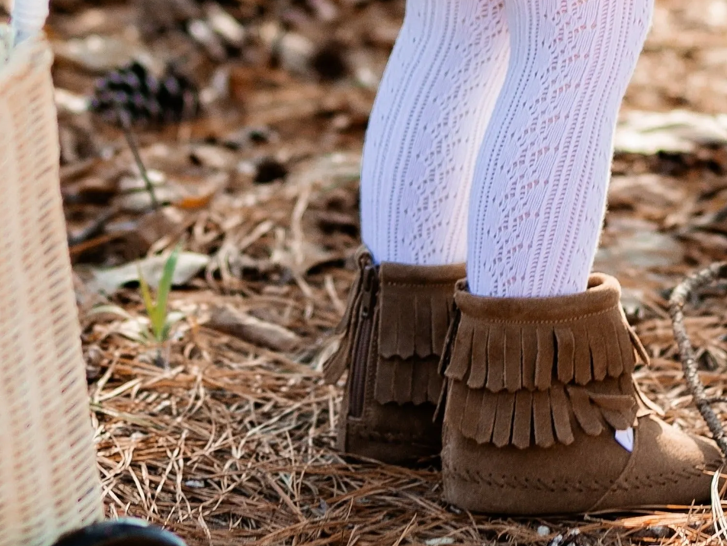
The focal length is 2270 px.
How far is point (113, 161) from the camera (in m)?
1.583
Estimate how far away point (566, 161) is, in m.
1.166
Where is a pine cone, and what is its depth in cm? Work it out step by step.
Location: (145, 96)
Opposite edges: (95, 94), (198, 98)
Span in pixels = √((198 - 95)² + (98 - 94)²) = 103 px
Actual span ≈ 7.6 cm
Depth = focal length · actual span / span in pixels = 2270 · 7.6 / 103 = 167.5 cm
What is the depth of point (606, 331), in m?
1.180
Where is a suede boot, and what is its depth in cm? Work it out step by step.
Location: (557, 411)
Opposite edges: (451, 339), (703, 501)
Span in pixels = √((703 - 451)² + (501 - 339)²) = 300 px
Actual span ≈ 15.5 cm
Depth = focal length · actual span / span in pixels = 2270 · 15.5 / 300 = 117.3 cm
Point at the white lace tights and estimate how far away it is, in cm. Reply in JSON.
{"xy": [509, 98], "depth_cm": 118.2}
